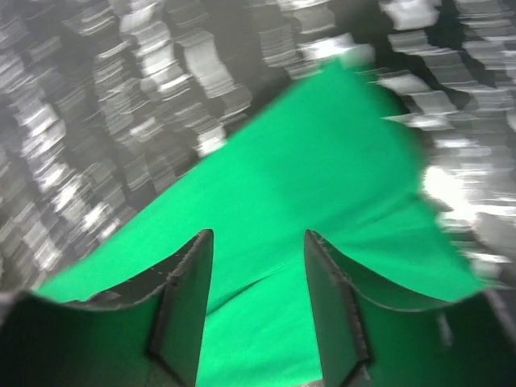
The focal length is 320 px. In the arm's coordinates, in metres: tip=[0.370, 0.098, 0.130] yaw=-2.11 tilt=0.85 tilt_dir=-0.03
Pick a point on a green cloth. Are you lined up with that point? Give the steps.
Green cloth: pixel (319, 164)
Going straight down, the gripper lands at: (328, 201)
Offset right in the picture ~ -0.007 m
Offset up in the picture ~ 0.029 m
Picture right, in the arm's axes = (cos(yaw), sin(yaw)) = (cos(-2.11), sin(-2.11)) = (-0.513, -0.858)
Picture up, in the arm's axes = (-sin(yaw), cos(yaw)) = (0.858, -0.513)
Move = offset right * picture right + offset up * picture up = -0.007 * (-0.513, -0.858) + 0.029 * (0.858, -0.513) = (0.028, -0.009) m
New position = tip + move = (0.370, 0.098) + (0.028, -0.009) = (0.398, 0.089) m
Length of the move = sqrt(0.028**2 + (-0.009)**2) = 0.029 m
Lined up (within 0.02 m)? 0.029 >= 0.02, so no
